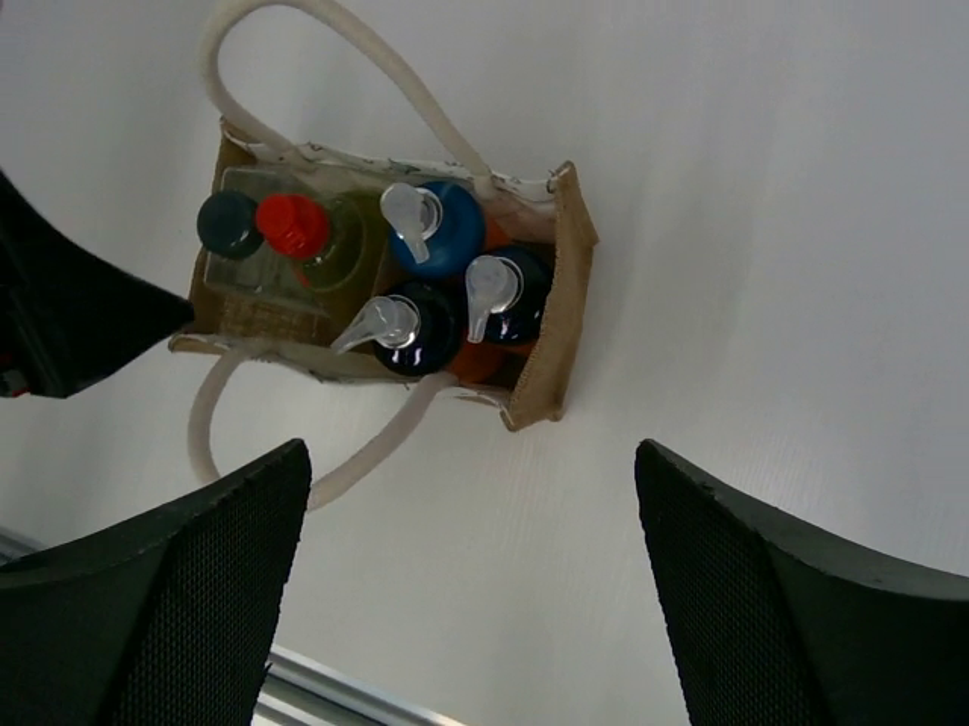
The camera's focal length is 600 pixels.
The red cap lies ahead of the gripper tips, along the gripper axis, by 149 millimeters.
To reach the red cap, the hand has to go left.
